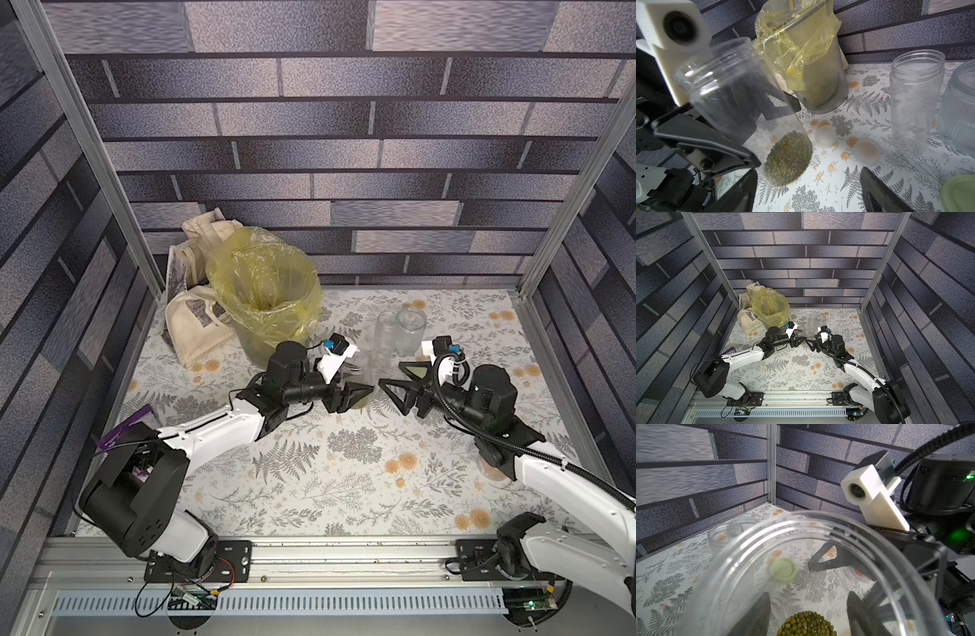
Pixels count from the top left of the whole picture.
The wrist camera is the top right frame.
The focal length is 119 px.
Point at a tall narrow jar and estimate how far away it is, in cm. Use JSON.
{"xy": [915, 103], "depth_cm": 16.7}
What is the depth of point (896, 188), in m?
0.215
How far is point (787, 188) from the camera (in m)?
0.304
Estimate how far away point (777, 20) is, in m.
0.399
